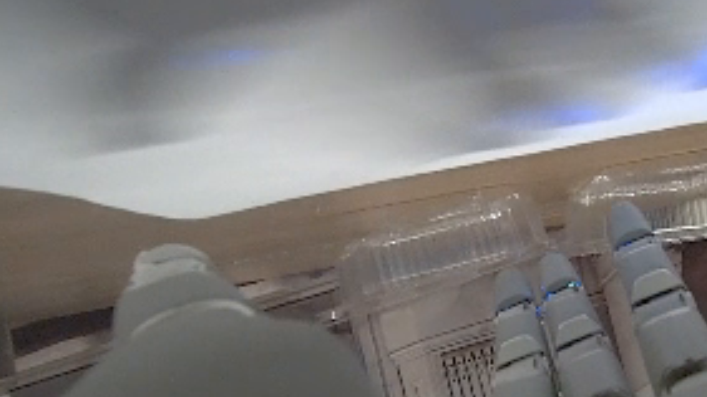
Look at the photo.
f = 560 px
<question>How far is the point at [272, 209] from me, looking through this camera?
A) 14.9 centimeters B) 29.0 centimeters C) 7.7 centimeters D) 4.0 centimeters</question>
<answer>B</answer>
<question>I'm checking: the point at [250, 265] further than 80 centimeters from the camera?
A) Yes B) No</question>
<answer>B</answer>
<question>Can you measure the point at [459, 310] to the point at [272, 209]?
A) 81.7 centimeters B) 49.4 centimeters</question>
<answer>B</answer>
